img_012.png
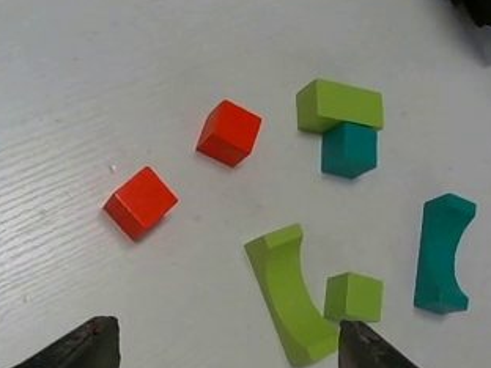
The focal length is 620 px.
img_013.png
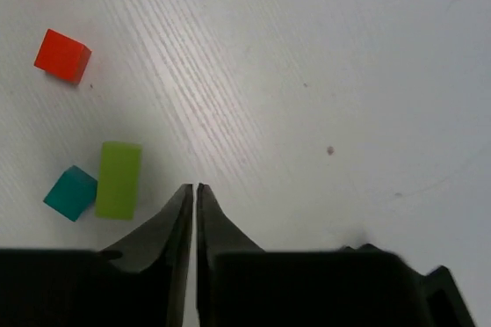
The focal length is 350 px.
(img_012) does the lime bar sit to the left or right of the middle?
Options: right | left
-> right
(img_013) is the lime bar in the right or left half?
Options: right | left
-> left
